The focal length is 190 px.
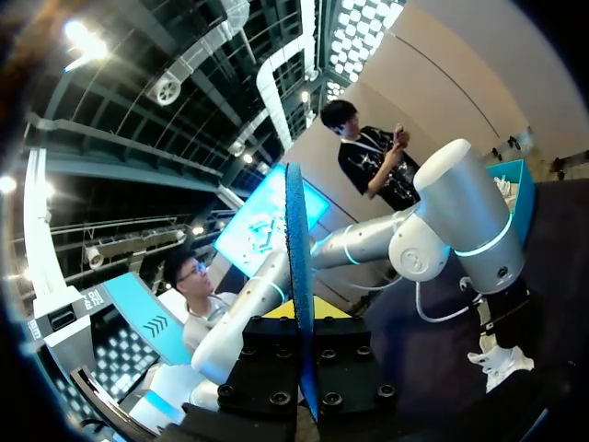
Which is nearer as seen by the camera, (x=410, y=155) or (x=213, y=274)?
(x=410, y=155)

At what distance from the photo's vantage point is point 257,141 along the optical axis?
24.346 ft

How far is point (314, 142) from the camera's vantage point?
1914 mm

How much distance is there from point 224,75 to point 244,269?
6391 mm

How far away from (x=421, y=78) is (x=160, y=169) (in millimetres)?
7329

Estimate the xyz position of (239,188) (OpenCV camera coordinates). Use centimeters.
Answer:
(-310.2, -174.6, 837.7)

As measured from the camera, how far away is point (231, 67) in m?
4.45

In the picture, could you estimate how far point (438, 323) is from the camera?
0.47 meters

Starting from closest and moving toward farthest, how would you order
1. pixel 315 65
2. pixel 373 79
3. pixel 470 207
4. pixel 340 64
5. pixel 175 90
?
pixel 470 207
pixel 373 79
pixel 175 90
pixel 340 64
pixel 315 65

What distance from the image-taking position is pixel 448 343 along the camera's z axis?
1.227ft

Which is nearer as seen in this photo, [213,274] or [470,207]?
[470,207]

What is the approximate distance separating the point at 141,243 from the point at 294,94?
8.19 metres

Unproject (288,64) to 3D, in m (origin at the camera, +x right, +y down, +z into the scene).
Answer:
(-0.695, -5.860, 5.205)

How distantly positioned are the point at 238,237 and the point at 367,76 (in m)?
2.32

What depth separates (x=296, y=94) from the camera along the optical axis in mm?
6530

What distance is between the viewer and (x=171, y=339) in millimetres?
1602

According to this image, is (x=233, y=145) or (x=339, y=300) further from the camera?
(x=233, y=145)

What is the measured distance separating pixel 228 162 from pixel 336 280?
7.31 m

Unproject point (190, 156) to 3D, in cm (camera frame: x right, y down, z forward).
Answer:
(-447.4, -270.1, 611.8)

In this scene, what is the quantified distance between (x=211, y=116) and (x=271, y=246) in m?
6.67

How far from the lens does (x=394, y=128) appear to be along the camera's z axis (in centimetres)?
187.1

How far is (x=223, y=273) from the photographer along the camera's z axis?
2.36 metres

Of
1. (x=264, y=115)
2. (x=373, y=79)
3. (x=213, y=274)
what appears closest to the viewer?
(x=373, y=79)
